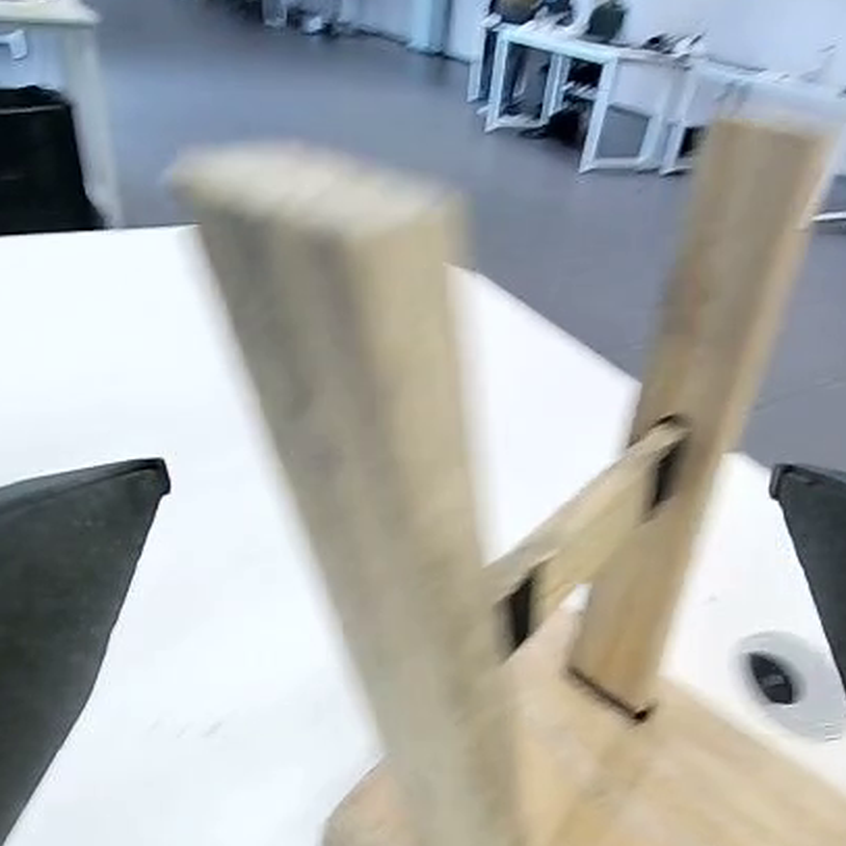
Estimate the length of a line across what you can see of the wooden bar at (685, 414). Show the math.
Physical size ≈ 3.1 cm
Edge pixels: (639, 402), (742, 429)
Size in the image = √((742 − 639)² + (429 − 402)²) = 106 px
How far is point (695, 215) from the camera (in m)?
0.17
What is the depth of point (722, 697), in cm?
29.3
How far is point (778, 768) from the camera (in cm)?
25.0
